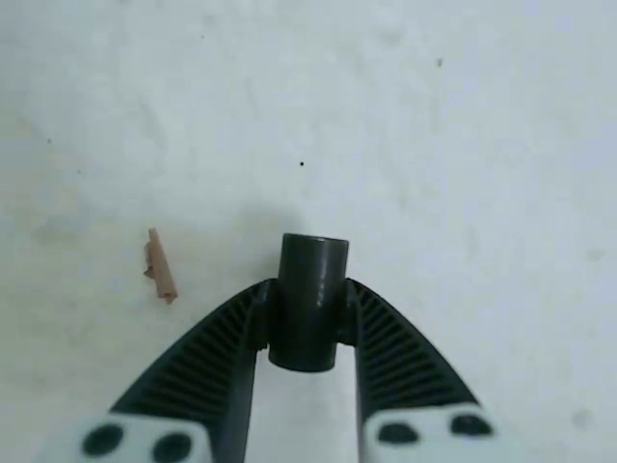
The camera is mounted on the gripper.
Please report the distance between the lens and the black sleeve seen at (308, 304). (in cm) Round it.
roughly 11 cm
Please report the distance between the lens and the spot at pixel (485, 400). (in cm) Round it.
roughly 14 cm
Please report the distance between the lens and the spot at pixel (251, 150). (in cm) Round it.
roughly 13 cm
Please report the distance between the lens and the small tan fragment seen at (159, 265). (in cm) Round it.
roughly 13 cm
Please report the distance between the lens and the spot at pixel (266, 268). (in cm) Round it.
roughly 13 cm
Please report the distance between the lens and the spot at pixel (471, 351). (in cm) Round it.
roughly 14 cm
